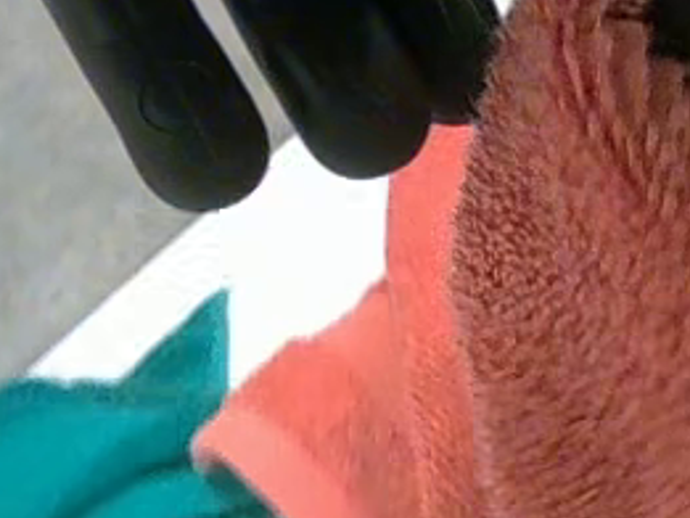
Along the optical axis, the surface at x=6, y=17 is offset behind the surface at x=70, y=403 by 0.280 metres.
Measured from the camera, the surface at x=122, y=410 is 0.344 metres away.
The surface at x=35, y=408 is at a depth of 0.360 metres.
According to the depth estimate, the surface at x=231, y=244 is 0.597 metres from the camera.
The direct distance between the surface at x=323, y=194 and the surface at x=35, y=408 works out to 0.234 metres.
